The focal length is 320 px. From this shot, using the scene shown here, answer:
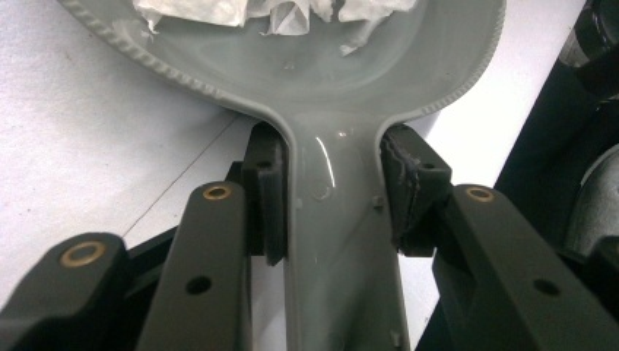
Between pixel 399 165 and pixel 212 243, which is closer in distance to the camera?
pixel 212 243

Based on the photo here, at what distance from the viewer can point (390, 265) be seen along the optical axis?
0.084 m

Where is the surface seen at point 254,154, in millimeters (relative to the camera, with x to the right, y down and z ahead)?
(-15, -6, 86)

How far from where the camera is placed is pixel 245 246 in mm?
63

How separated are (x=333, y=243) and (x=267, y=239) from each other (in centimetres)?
1.8

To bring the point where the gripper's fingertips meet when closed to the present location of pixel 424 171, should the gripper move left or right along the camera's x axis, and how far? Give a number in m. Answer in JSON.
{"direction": "right", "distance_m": 0.023}

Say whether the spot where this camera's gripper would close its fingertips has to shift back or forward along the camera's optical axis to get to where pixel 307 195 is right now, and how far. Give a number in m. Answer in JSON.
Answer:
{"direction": "back", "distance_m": 0.018}

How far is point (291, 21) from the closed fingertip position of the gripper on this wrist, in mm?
54

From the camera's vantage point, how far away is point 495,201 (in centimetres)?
7.5

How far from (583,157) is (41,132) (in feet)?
1.254

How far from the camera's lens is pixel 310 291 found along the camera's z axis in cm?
8.1

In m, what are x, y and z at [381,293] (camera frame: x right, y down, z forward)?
(0.018, 0.030, 0.081)

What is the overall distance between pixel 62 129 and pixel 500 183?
326 millimetres

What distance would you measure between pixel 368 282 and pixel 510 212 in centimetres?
3.7

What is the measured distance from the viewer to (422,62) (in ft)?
0.415

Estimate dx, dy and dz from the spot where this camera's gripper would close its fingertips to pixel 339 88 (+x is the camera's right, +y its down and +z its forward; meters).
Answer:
(0.007, -0.029, 0.013)

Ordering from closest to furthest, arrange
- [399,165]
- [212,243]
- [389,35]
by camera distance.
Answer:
[212,243]
[399,165]
[389,35]

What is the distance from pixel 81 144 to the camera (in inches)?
3.74

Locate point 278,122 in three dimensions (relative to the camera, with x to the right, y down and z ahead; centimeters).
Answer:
(-0.9, -1.5, 9.2)

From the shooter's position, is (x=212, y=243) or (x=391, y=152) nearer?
(x=212, y=243)

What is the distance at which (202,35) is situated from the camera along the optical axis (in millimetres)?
105

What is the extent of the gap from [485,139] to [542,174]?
0.186 metres

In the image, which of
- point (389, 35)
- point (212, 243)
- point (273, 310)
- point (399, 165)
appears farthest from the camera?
point (389, 35)

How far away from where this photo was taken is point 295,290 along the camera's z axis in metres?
0.081

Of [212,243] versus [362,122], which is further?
[362,122]

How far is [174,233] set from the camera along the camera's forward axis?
0.076 m
